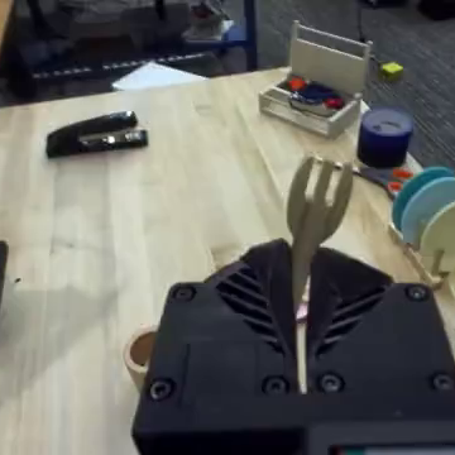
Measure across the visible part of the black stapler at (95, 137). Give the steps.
Actual size ≈ 5.8 cm
Edge pixels: (93, 117), (97, 150)
Size in the image = √((97 − 93)² + (150 − 117)²) = 33 px
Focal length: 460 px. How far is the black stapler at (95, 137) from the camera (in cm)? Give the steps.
Depth = focal length × actual size / size in the image = 460 × 5.8 / 33 = 80.8 cm
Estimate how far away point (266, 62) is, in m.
2.76
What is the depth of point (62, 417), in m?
0.51
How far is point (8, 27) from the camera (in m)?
1.30
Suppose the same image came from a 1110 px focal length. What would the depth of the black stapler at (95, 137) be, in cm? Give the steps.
Depth = focal length × actual size / size in the image = 1110 × 5.8 / 33 = 195.1 cm
